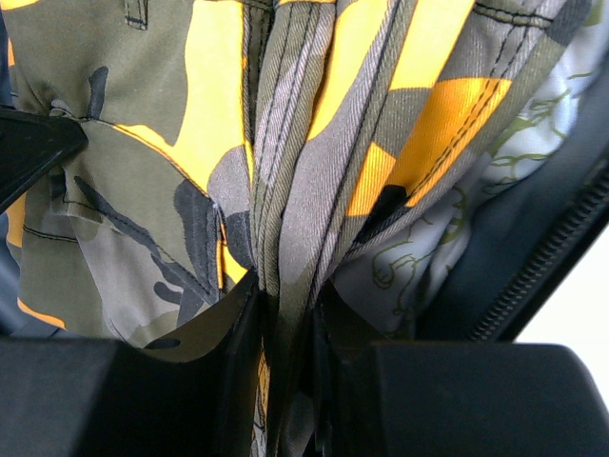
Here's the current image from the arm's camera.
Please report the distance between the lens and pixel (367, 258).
0.116 metres.
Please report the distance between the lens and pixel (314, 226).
0.100 metres.
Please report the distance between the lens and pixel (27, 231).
0.211 metres.
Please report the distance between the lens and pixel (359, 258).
0.116 metres.
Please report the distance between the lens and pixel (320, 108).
0.103 metres.
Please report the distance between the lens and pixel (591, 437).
0.029 metres.
